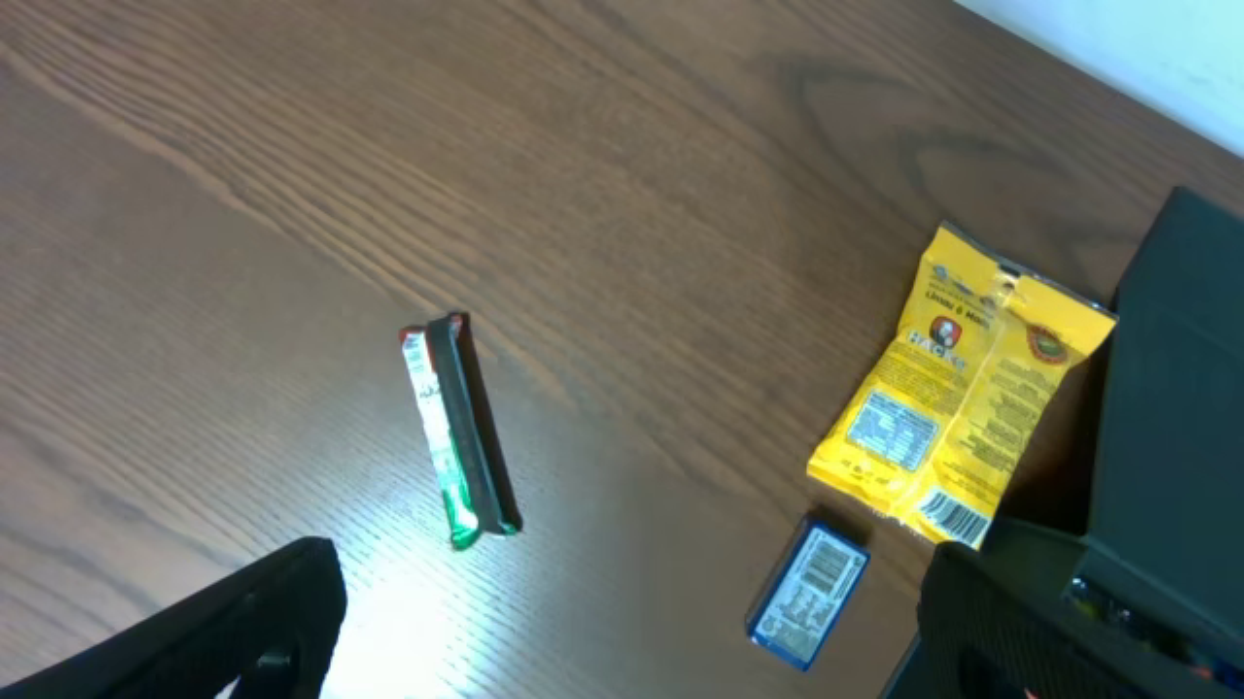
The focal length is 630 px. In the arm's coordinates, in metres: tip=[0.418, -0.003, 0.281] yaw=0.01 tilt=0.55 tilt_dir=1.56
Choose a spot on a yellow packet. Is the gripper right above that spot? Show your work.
Yellow packet: pixel (922, 447)
Going straight down, the gripper lands at: (615, 450)
Error right in the image ≈ 0.174 m
Error up in the image ≈ 0.005 m
Image right, in the arm's axes = (cos(yaw), sin(yaw)) = (cos(0.01), sin(0.01)) = (1.000, 0.010)
Image up, in the arm's axes = (-sin(yaw), cos(yaw)) = (-0.010, 1.000)
Move = error right × image right + error up × image up = 0.174 × (1.000, 0.010) + 0.005 × (-0.010, 1.000) = (0.174, 0.007) m
Target = tip + move = (0.418, -0.003) + (0.174, 0.007) = (0.592, 0.004) m
Length of the move = √(0.174² + 0.007²) = 0.174 m
Lined up (within 0.02 m)? 0.174 ≥ 0.02, so no
